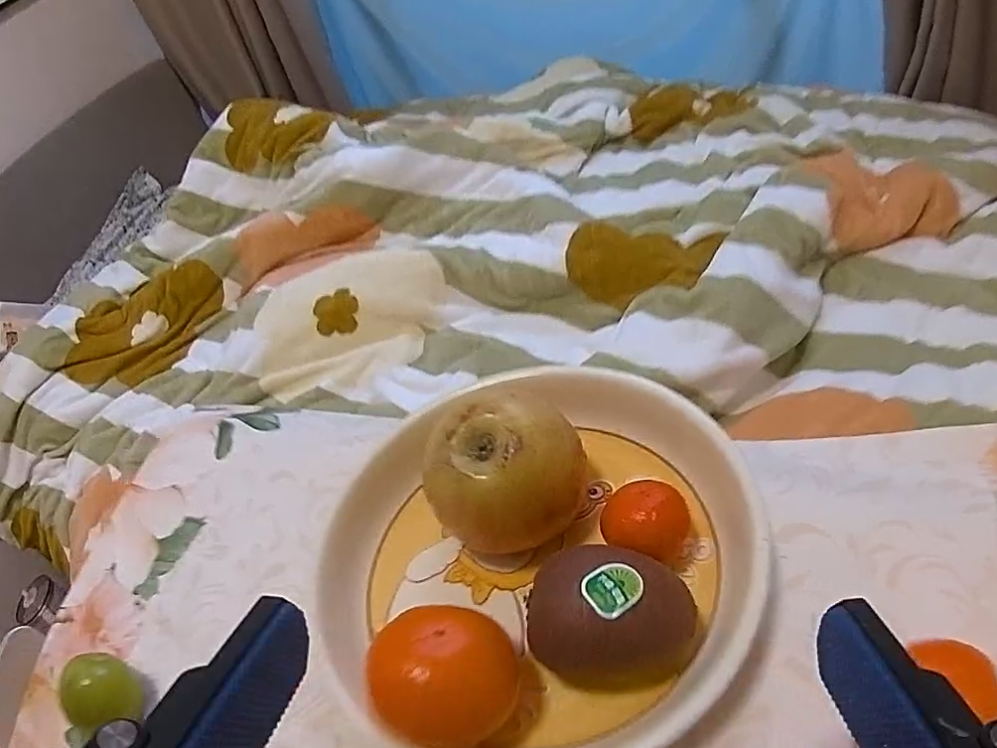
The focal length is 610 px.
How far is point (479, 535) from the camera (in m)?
0.25
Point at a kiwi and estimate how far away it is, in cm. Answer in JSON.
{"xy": [609, 622], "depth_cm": 20.7}
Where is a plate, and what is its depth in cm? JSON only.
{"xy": [620, 411], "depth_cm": 29.9}
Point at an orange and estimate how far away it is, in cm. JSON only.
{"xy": [444, 667], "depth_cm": 20.2}
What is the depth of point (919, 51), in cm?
88.9
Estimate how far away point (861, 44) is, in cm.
103.5
